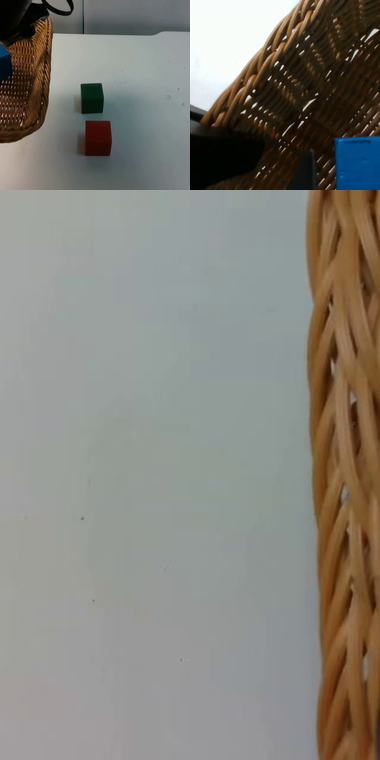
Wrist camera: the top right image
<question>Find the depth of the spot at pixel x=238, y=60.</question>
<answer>37.7 centimetres.</answer>
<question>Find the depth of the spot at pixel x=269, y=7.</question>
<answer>40.0 centimetres.</answer>
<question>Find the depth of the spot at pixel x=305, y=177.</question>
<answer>8.8 centimetres.</answer>
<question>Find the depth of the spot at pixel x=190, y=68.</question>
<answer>38.9 centimetres.</answer>
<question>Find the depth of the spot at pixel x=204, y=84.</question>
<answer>37.4 centimetres.</answer>
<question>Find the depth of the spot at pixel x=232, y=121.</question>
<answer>12.9 centimetres.</answer>
